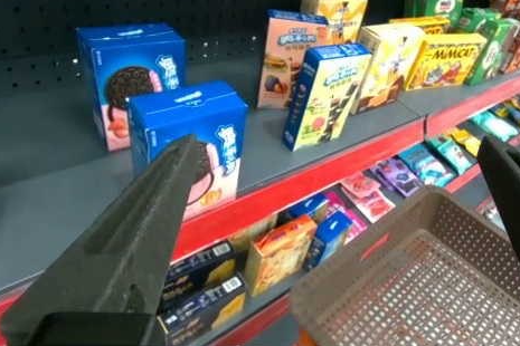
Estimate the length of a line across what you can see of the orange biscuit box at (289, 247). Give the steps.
Physical span ≈ 17.1 cm
Edges: (245, 273), (314, 233)
Span in pixels = √((314 - 245)² + (273 - 233)²) = 80 px
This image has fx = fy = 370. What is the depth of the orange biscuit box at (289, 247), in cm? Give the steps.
Depth = focal length × physical span / span in pixels = 370 × 17.1 / 80 = 79.1 cm
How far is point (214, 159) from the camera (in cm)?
37.4
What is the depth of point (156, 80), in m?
0.440
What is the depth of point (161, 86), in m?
0.450
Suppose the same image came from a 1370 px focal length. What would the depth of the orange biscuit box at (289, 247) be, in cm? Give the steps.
Depth = focal length × physical span / span in pixels = 1370 × 17.1 / 80 = 292.8 cm
